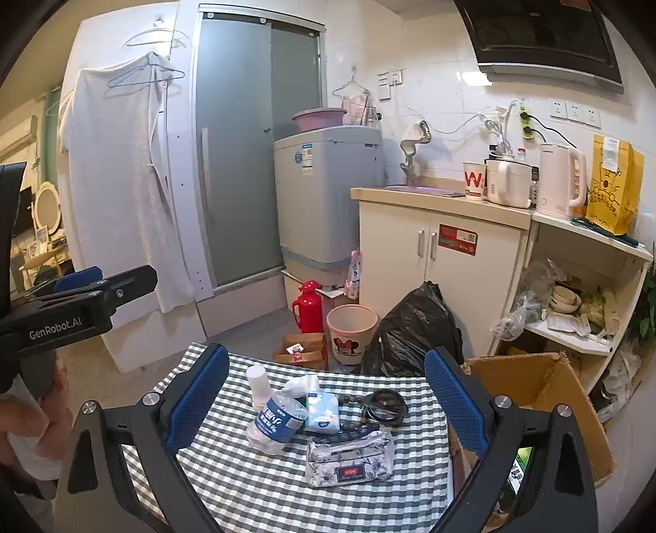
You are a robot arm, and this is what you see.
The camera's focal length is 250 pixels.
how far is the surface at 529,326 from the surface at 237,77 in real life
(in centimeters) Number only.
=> 179
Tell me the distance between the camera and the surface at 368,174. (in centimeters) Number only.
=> 119
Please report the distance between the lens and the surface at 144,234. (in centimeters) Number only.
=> 95
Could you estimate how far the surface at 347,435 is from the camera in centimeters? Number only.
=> 33
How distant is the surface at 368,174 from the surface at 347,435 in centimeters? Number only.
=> 115
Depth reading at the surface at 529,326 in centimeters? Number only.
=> 62
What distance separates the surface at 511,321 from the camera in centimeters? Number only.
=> 65
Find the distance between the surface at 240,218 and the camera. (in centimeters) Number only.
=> 135
